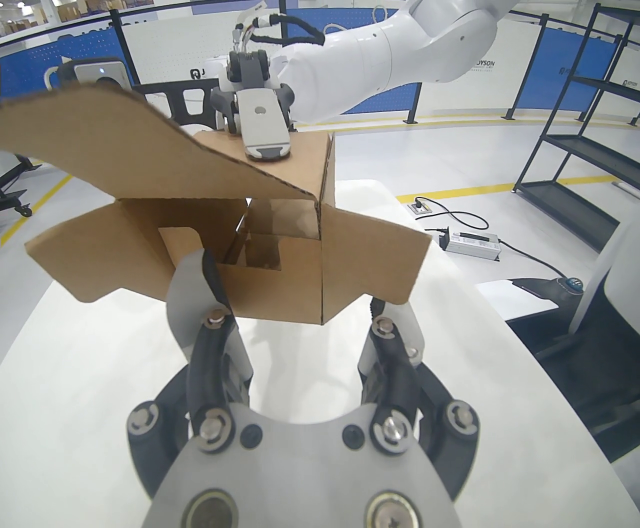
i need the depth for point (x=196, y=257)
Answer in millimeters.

105

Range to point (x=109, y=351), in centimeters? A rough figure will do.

25

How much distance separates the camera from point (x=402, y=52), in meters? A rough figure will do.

0.27

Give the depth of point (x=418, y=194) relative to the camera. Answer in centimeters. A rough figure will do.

170

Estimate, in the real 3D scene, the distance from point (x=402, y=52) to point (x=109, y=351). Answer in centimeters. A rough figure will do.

48

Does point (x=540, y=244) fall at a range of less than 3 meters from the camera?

yes

